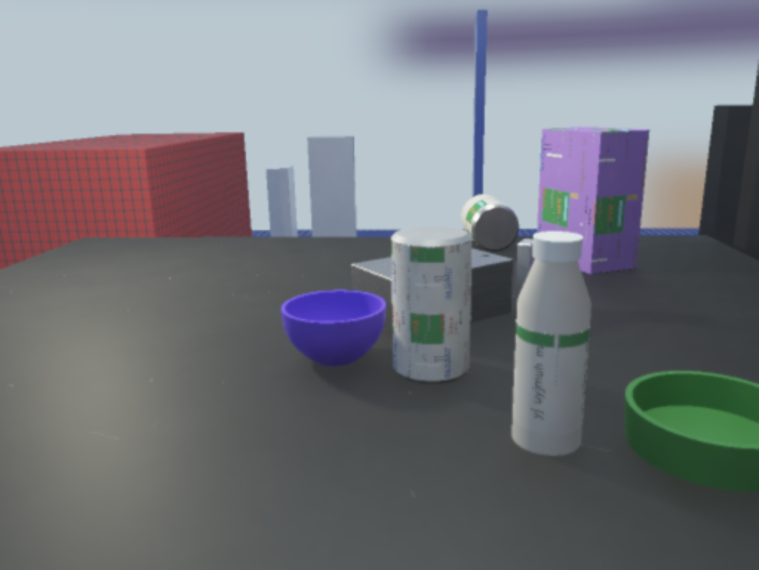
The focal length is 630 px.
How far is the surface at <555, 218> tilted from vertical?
Approx. 0°.
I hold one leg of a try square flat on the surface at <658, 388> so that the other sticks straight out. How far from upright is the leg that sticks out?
Approx. 86°.
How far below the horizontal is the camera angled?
Approx. 16°.
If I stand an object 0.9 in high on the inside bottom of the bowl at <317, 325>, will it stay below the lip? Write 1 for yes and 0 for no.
1
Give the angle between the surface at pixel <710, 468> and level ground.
Approx. 85°.
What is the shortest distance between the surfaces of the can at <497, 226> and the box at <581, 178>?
Approx. 1.2 in.
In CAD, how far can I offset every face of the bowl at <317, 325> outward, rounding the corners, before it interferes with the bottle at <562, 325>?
Approx. 5.8 in.
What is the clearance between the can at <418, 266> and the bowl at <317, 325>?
Approx. 0.5 in.
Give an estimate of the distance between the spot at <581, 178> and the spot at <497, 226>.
Approx. 6.5 in.
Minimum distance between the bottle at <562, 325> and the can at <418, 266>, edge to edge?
Approx. 3.2 in.
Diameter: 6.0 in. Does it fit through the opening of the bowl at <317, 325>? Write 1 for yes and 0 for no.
0
